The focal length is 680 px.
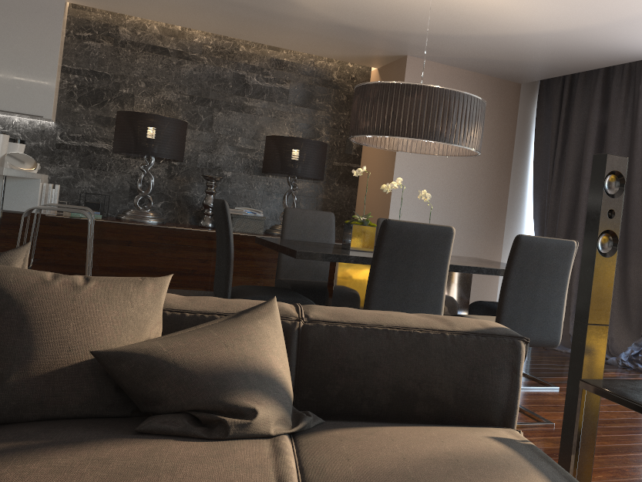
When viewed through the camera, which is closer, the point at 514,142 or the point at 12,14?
the point at 12,14

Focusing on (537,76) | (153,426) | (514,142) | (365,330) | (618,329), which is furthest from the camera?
(514,142)

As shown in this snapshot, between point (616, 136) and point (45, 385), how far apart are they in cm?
539

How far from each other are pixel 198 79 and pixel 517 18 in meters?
3.25

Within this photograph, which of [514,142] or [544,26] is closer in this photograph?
[544,26]

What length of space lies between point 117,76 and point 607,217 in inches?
210

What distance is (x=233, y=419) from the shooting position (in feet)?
5.04

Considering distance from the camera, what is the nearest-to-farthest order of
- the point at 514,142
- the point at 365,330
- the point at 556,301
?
the point at 365,330, the point at 556,301, the point at 514,142

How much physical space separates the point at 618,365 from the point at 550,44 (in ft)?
8.62

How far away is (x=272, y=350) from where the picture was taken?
176 cm

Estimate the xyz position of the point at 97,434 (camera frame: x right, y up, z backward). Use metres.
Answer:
(-0.45, -0.40, -1.49)

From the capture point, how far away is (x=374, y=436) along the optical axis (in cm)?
165

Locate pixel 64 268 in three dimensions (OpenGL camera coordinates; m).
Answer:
(-2.04, -0.22, -5.83)

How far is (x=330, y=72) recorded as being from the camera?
703 cm

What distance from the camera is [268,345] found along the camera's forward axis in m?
1.76

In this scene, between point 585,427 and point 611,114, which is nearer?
point 585,427

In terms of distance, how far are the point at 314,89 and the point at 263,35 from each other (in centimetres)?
91

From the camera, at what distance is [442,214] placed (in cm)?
650

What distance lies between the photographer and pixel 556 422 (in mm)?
3466

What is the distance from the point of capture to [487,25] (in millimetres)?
4941

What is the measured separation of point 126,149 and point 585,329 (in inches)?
186

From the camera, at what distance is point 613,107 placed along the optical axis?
5.76m

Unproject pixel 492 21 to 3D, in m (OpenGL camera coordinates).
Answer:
(1.26, 1.62, -4.85)
